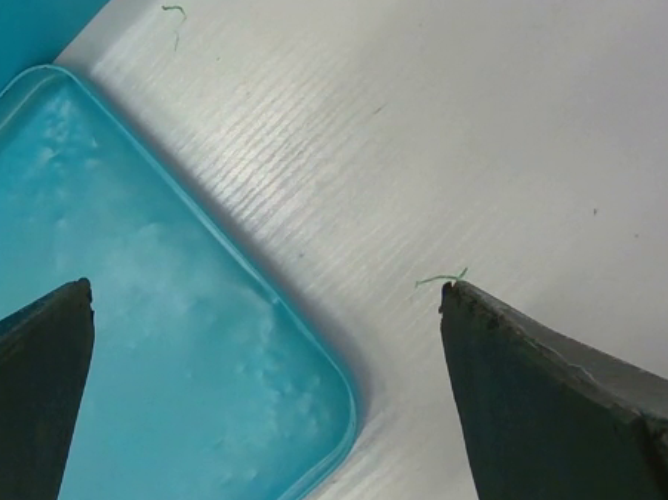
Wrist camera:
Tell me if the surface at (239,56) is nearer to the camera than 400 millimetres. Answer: yes
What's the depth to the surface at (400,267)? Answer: 211 millimetres
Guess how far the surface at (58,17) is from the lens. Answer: 222 millimetres
